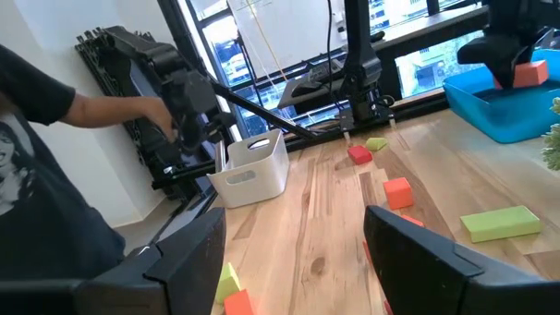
**Question:** For an observer opposite the camera and looking at it, does the yellow-green cube seen at <511, 222> appear to the left of the red block seen at <237, 303>?
**Answer:** yes

**Question:** In a 1x2 grid whose cells are indexed by decreasing x, which cell contains the yellow-green cube seen at <511, 222>, column 0 or column 1?
**Answer:** column 0

**Question:** If the red block seen at <237, 303> were slid left in the camera's view with the gripper held still, would the two get closer?
**Answer:** no

